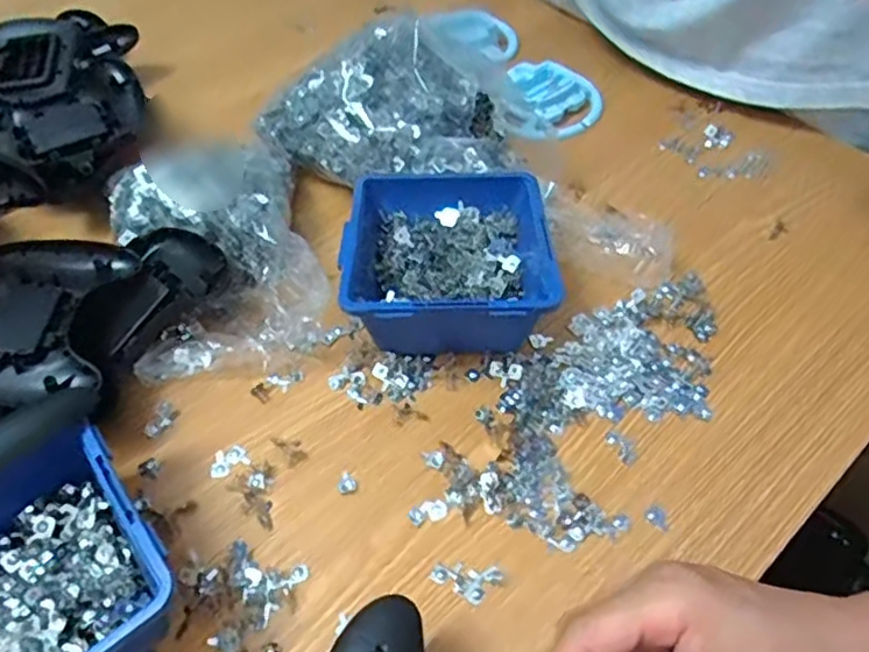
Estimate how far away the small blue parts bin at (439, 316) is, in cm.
43.4
